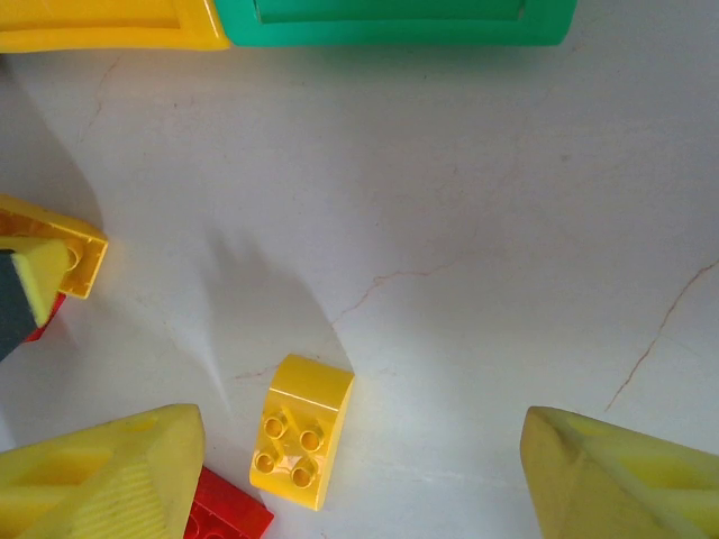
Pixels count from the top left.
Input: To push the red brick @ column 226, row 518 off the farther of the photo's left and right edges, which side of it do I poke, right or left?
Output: left
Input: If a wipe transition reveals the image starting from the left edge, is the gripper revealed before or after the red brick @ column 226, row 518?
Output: after
